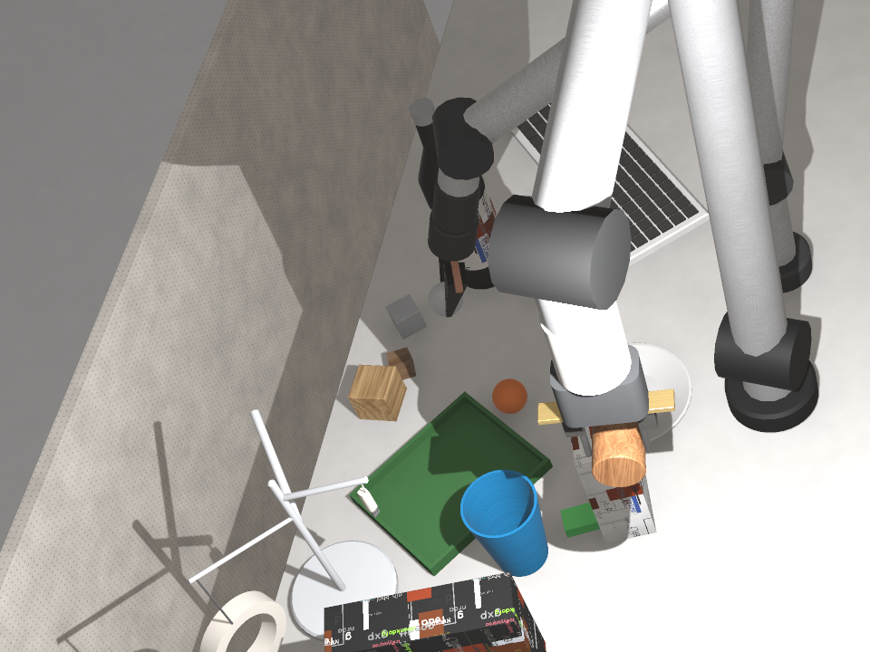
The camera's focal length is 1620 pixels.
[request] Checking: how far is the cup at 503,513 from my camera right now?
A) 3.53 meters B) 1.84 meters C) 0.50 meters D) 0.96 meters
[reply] B
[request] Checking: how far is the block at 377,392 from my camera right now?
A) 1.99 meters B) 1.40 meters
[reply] A
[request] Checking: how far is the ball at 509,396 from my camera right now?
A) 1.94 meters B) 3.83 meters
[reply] A
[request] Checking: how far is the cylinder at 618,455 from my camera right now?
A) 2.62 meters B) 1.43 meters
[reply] B
